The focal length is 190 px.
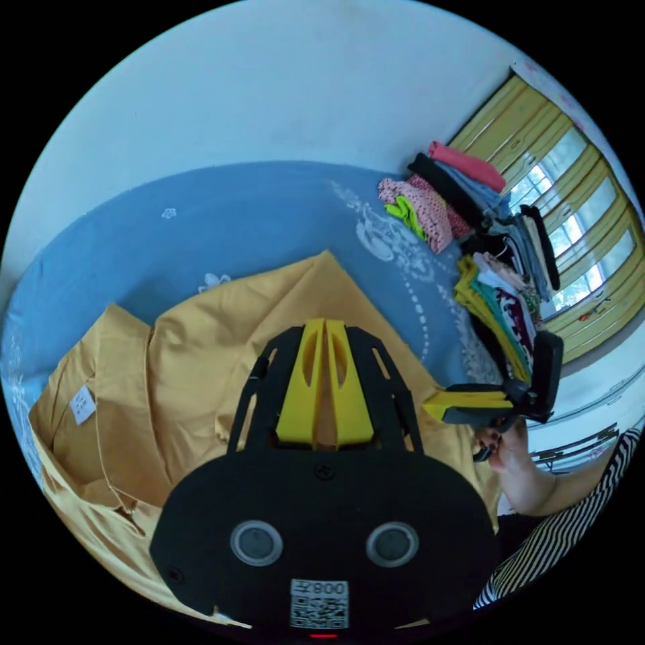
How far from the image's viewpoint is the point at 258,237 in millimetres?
196

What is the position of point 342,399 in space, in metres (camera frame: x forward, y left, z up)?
(0.074, -0.007, -0.029)

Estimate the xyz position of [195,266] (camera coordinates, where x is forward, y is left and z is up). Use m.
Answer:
(0.152, 0.126, 0.060)

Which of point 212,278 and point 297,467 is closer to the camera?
point 297,467

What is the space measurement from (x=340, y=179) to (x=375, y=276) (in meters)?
0.294

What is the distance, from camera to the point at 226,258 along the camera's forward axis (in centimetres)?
16.9

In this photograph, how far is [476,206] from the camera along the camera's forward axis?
0.440 metres

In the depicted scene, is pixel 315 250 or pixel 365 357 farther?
pixel 315 250

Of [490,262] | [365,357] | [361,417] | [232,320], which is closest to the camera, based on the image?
[361,417]

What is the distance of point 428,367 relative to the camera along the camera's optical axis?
0.766 ft

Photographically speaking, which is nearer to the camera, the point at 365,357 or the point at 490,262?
the point at 365,357

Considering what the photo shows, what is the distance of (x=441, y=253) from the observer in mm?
423

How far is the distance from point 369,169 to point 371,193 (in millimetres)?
243

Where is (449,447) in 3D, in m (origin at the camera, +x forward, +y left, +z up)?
(0.175, -0.153, -0.145)

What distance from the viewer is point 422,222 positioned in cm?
37.1

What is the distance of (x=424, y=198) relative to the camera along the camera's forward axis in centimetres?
40.0

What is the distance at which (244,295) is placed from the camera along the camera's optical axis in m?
0.151

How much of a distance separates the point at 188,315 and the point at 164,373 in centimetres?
4.8

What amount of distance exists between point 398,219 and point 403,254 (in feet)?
0.458

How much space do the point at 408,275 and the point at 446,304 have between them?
10.5cm

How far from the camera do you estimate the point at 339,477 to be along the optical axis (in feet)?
0.147

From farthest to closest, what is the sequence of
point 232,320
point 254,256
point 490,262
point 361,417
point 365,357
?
point 490,262
point 254,256
point 232,320
point 365,357
point 361,417
